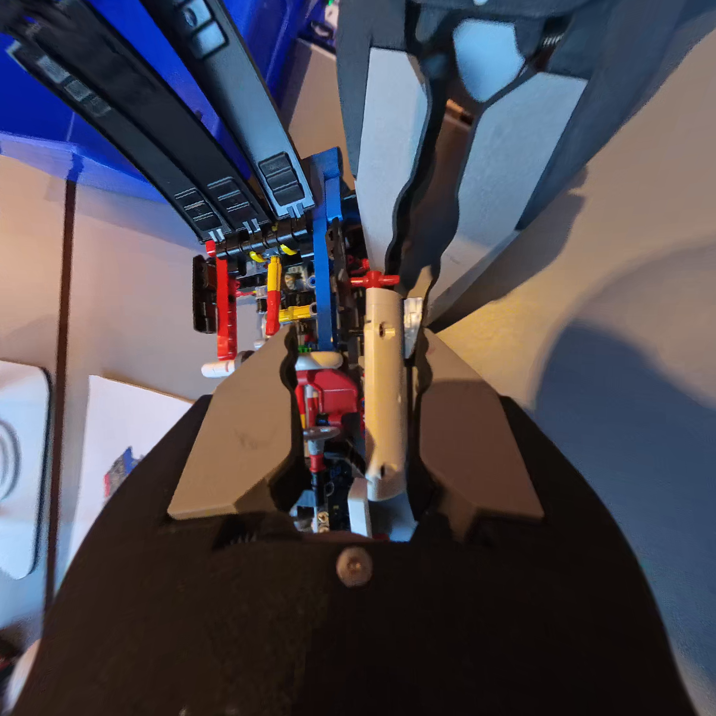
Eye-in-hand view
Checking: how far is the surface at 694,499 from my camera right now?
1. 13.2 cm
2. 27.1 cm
1
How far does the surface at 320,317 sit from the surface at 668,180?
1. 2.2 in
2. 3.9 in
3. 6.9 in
3
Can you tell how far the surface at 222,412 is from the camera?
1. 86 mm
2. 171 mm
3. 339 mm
1
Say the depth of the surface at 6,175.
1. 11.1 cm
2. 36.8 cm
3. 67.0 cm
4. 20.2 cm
2
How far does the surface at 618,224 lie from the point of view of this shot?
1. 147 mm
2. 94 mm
1
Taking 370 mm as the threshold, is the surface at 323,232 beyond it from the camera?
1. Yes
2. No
2
